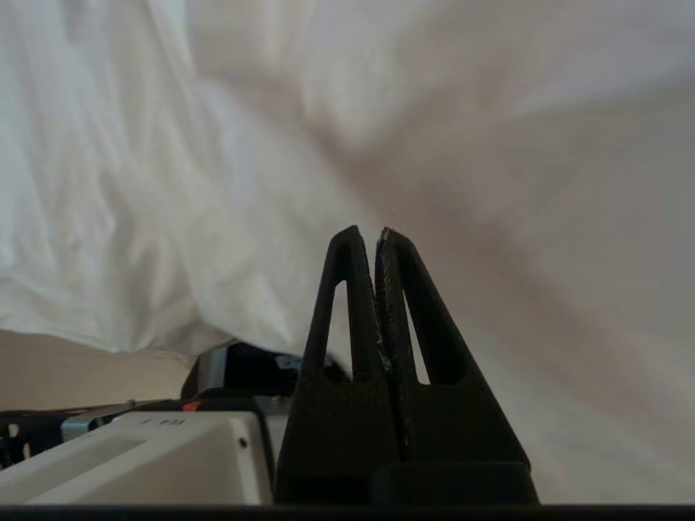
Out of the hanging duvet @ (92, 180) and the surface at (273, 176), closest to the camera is the surface at (273, 176).
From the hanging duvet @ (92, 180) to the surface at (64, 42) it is 4.3 inches.
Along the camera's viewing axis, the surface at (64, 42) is 14.2 inches out.
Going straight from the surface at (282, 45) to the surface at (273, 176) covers 3.1 inches.
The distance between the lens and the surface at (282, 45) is 11.3 inches.
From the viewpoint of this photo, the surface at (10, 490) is 13.2 inches away.
